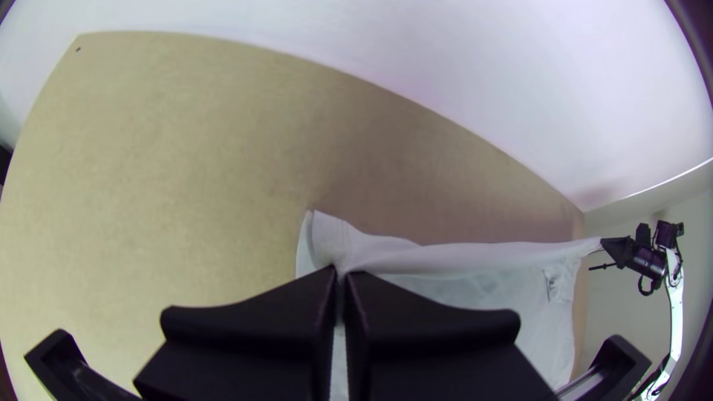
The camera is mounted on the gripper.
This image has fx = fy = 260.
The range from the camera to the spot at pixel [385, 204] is 217 millimetres.
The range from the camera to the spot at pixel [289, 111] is 199 millimetres.
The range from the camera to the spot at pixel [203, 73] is 174 millimetres.
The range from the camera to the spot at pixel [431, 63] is 225 millimetres.
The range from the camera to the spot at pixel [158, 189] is 144 millimetres.
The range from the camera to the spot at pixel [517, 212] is 317 millimetres.
